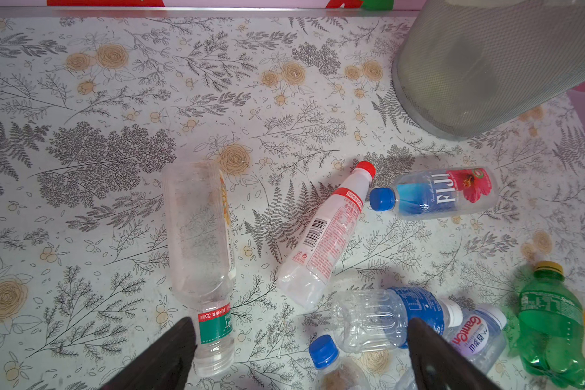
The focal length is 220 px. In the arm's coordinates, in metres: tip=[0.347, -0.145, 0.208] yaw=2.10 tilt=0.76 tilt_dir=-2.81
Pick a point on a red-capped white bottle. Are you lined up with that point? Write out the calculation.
Red-capped white bottle: at (306, 270)
Spot straight below the gripper: (280, 292)
Error right in the picture ≈ 0.027 m
Error up in the picture ≈ 0.020 m
Picture right, in the arm's axes = (cos(yaw), sin(yaw)) = (cos(2.10), sin(2.10)) = (-0.505, 0.863)
Picture up, in the arm's axes = (-sin(yaw), cos(yaw)) = (-0.863, -0.505)
Move = error right * picture right + error up * picture up = 0.027 * (-0.505, 0.863) + 0.020 * (-0.863, -0.505) = (-0.031, 0.013) m
Target = tip + move = (0.347, -0.145) + (-0.031, 0.013) = (0.316, -0.132) m
Distance to move = sqrt((-0.031)^2 + 0.013^2) = 0.034 m
Lined up (within 0.02 m)? 0.034 >= 0.02, so no
